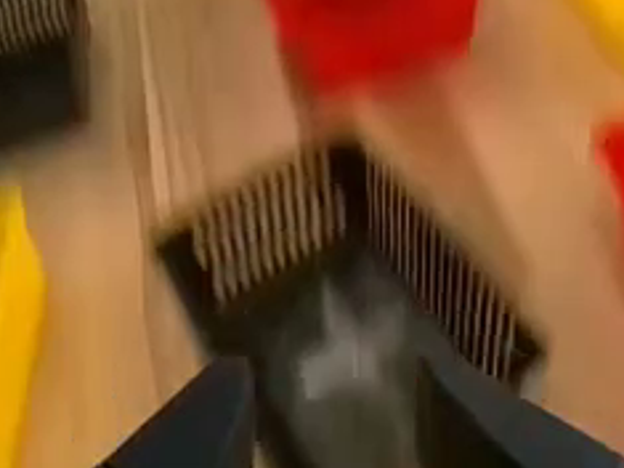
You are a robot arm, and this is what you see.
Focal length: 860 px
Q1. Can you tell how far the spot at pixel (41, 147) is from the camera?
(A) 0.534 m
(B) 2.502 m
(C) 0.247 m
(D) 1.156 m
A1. A

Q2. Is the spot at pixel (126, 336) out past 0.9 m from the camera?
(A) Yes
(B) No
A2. B

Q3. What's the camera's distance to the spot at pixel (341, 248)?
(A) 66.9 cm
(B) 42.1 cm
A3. B

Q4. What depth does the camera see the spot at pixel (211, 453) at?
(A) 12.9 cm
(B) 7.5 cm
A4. B

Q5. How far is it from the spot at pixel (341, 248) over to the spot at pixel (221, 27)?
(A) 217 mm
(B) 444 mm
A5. A

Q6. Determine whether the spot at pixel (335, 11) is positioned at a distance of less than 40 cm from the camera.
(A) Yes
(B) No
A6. B

